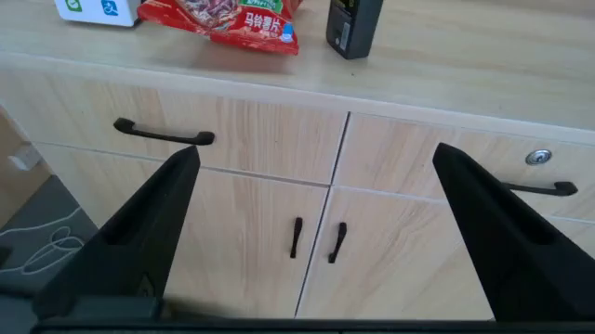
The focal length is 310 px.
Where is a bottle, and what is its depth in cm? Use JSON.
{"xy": [353, 26], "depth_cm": 35.2}
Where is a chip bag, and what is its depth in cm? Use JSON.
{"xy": [223, 19], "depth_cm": 31.2}
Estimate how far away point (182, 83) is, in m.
0.339
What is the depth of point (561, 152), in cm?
37.8
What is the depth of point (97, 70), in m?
0.342
